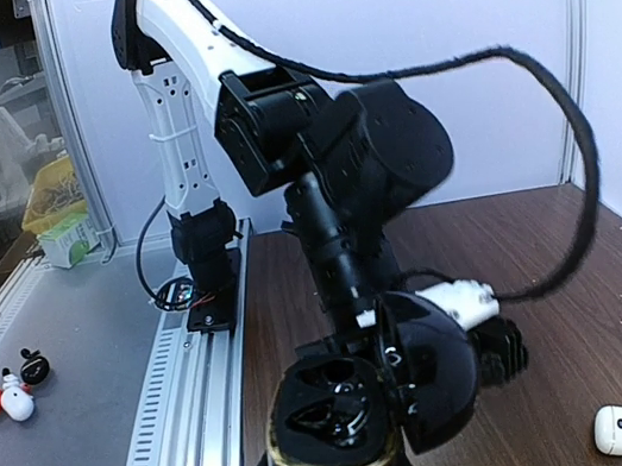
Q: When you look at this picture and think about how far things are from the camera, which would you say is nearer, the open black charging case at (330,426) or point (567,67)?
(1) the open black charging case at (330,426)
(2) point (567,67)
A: 1
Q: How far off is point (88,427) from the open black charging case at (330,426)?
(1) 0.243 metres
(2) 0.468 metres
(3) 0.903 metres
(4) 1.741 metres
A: 2
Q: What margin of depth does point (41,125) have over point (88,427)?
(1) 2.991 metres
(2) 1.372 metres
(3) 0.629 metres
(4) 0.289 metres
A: 3
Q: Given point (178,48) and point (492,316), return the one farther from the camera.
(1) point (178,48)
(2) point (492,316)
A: 1
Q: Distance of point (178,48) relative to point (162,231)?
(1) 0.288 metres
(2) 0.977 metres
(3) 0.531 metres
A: 3
